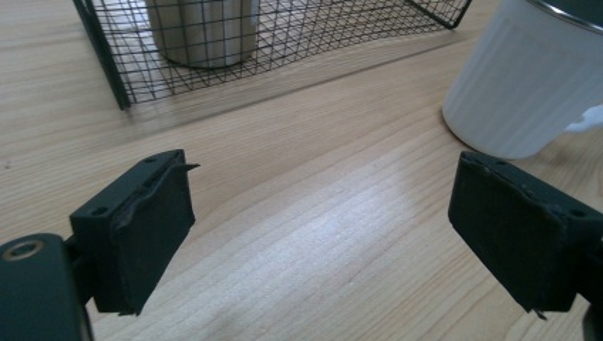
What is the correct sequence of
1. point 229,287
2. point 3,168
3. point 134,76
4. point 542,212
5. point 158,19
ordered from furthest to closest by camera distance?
point 134,76, point 158,19, point 3,168, point 229,287, point 542,212

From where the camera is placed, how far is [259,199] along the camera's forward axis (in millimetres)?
185

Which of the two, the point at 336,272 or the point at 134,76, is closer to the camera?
the point at 336,272

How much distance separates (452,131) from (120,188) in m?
0.239

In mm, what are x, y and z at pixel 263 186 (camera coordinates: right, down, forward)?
(-23, 10, 191)

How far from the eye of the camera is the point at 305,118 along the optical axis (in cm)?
23.4

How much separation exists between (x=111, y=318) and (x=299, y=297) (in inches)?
3.35

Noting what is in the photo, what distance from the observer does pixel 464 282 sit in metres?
0.169

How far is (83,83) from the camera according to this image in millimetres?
225

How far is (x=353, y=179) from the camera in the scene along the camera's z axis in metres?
0.203

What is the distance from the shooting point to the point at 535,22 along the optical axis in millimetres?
169

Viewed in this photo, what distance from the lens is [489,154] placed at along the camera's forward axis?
23.2cm

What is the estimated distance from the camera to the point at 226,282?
6.01 inches

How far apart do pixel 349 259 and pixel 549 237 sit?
0.368ft

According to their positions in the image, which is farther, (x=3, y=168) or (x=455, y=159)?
(x=455, y=159)

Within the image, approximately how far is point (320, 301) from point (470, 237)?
86mm

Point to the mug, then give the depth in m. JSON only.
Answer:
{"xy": [528, 85], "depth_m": 0.188}

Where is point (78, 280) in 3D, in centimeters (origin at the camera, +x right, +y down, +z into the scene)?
(-4.5, 2.2, 6.2)
